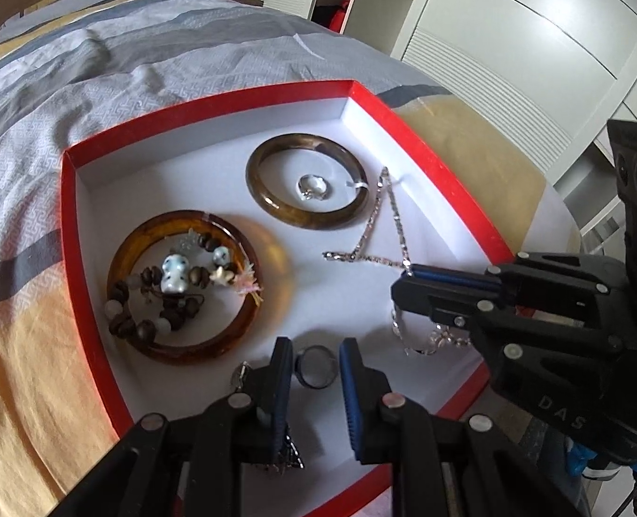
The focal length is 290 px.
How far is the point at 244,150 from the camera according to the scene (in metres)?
0.17

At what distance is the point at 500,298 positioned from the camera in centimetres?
11.0

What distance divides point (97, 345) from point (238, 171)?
0.409 feet

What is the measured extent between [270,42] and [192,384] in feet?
1.23

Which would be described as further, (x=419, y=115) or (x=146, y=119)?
(x=419, y=115)

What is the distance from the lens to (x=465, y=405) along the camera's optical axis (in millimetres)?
97

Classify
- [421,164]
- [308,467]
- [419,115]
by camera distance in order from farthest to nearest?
1. [419,115]
2. [421,164]
3. [308,467]

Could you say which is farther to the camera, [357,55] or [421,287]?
[357,55]

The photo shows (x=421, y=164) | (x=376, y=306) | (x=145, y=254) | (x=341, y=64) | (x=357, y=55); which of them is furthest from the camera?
(x=357, y=55)

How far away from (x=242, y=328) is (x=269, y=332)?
0.01m

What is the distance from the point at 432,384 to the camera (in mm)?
131

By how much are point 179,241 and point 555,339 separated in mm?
166

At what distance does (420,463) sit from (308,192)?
15.0 centimetres

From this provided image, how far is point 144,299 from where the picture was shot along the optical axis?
107mm

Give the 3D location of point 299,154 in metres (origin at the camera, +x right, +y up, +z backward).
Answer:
(-0.013, 0.070, -0.186)

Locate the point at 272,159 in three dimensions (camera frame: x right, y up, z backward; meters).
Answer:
(-0.030, 0.064, -0.177)

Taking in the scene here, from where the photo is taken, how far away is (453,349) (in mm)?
143

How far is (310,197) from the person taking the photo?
0.17 m

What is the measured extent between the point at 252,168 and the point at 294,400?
0.13 meters

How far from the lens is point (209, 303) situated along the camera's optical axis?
119 millimetres

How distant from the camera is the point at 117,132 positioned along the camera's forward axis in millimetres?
120

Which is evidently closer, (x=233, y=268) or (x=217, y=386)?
(x=217, y=386)

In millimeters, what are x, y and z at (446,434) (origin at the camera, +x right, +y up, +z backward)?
(36, -49, -64)
